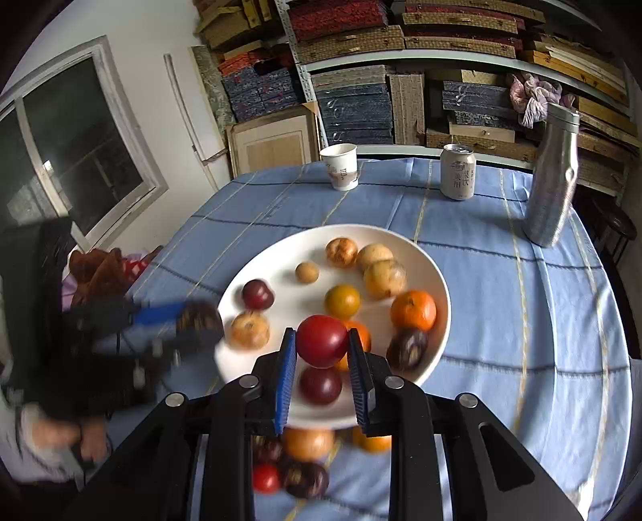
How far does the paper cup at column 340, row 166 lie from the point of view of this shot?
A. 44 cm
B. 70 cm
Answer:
A
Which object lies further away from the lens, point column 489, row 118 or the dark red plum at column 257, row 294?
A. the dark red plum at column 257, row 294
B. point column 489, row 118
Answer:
B
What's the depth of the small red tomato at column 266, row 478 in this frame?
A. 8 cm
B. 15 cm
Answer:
B
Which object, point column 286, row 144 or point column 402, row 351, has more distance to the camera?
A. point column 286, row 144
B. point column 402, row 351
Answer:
A
